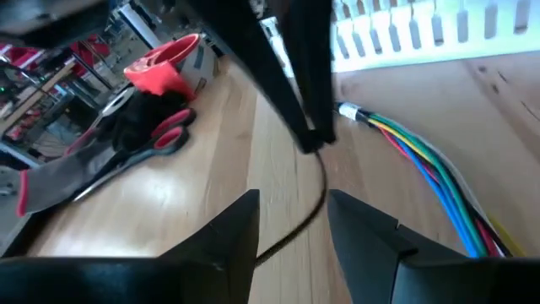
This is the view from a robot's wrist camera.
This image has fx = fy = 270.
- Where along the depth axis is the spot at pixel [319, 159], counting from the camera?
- Looks like 0.197 metres.
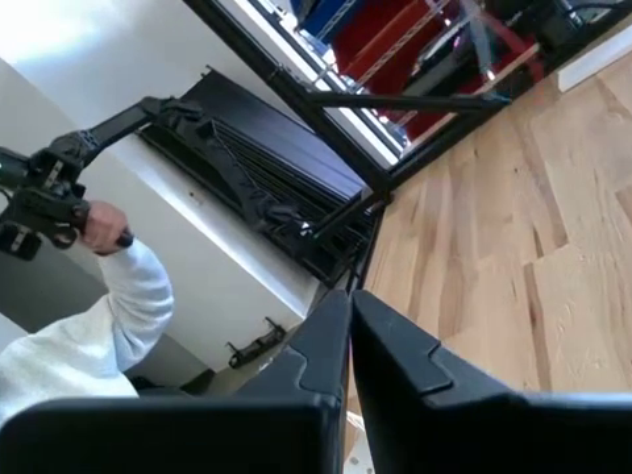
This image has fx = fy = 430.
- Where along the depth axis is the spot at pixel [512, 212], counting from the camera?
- Looks like 0.445 metres.
